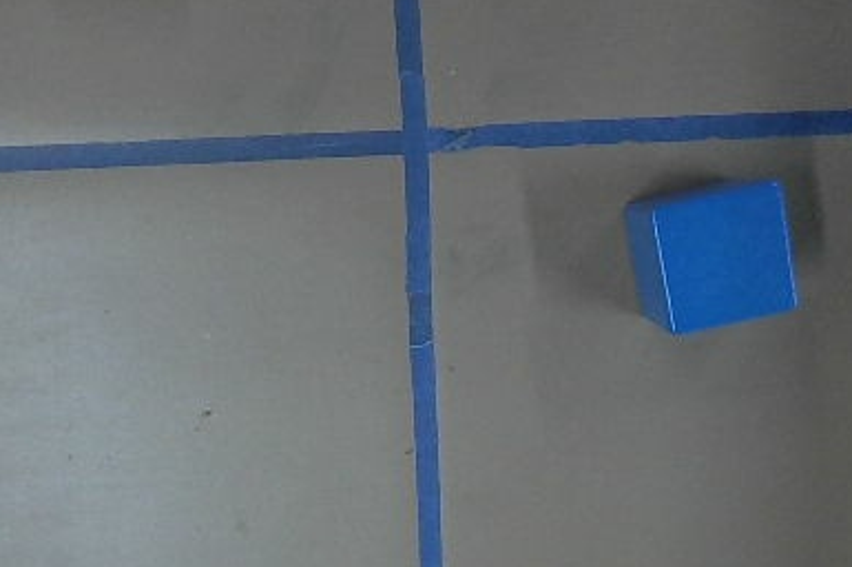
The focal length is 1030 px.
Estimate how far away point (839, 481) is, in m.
0.455
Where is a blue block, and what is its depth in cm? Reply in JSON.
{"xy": [711, 249], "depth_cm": 38.2}
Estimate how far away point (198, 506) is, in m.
0.451
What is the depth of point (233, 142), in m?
0.418
